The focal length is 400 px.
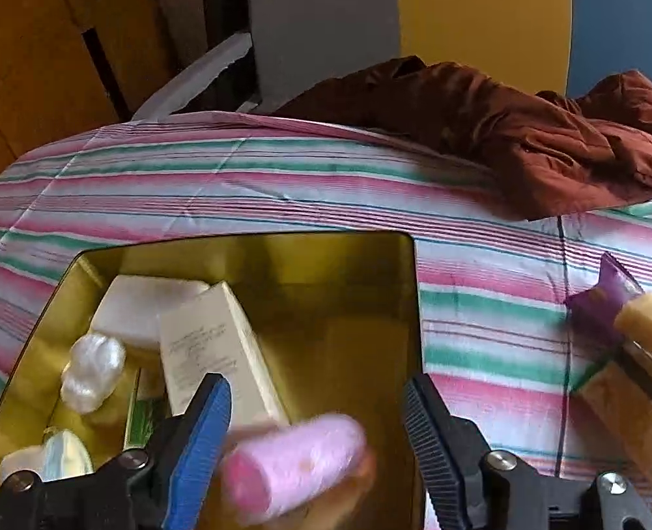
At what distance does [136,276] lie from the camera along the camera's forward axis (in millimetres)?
311

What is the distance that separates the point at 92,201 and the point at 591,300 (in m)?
0.543

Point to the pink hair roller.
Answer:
[293, 465]

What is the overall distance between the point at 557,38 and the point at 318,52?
1.805ft

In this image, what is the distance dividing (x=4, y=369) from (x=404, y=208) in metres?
0.416

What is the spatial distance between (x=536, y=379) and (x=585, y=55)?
78.4 cm

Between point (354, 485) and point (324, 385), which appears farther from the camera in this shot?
point (324, 385)

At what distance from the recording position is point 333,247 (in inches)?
10.43

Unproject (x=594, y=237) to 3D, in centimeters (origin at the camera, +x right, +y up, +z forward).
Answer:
(23.0, 2.5, 28.7)

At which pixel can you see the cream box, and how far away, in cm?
(215, 354), 20.7 cm

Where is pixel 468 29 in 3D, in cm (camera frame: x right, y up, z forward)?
(30.5, 50.2, 70.5)

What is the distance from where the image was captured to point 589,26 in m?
0.587

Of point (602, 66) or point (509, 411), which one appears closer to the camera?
point (509, 411)

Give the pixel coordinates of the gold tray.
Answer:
(410, 289)

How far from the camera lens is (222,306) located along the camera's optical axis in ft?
0.749

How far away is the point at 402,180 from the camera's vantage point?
364mm

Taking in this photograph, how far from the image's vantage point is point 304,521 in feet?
0.616

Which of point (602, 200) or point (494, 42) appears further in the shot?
point (494, 42)

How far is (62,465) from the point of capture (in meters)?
0.183

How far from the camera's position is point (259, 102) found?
1.007m
